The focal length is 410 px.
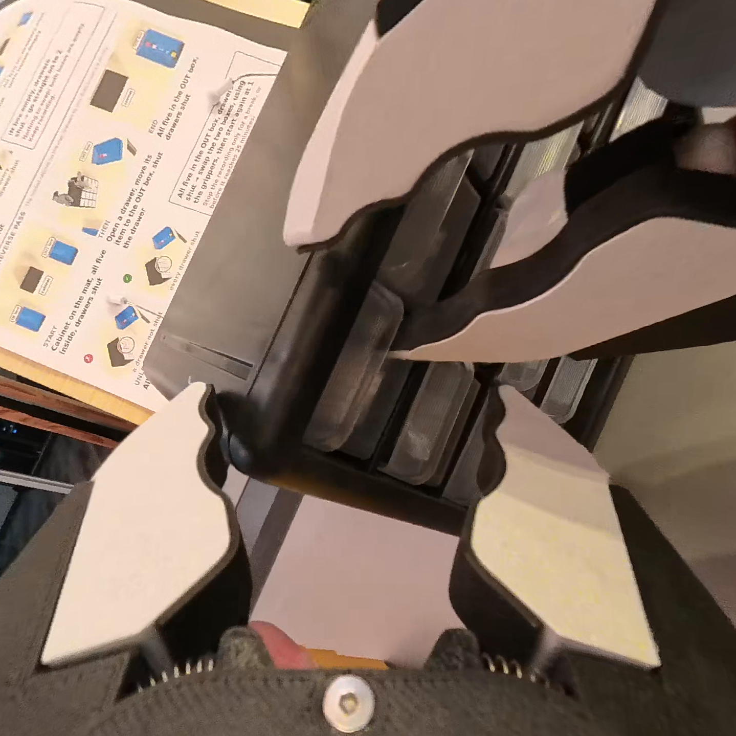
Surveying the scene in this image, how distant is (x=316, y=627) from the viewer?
0.34 metres

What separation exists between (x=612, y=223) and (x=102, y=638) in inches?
4.48

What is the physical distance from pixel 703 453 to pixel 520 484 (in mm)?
198

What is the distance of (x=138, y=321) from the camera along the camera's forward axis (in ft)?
0.96

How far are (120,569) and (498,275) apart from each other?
4.17 inches

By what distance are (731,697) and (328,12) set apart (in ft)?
0.96

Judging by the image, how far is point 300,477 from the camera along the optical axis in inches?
4.85

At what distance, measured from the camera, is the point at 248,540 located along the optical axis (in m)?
0.45

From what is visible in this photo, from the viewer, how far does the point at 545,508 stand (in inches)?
3.11

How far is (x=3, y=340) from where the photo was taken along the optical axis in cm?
28.7

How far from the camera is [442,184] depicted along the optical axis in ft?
0.47

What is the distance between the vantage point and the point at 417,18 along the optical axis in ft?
0.23

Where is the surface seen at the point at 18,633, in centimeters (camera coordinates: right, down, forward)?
(-5.1, 3.9, 5.3)

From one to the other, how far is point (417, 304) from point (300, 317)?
0.05 metres

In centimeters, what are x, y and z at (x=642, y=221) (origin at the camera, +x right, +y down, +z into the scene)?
(5.0, -2.6, 8.2)

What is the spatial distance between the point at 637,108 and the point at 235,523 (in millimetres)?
255

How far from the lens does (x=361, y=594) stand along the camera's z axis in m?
0.32

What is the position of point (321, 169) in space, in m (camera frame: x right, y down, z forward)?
(-0.010, -0.041, 0.093)
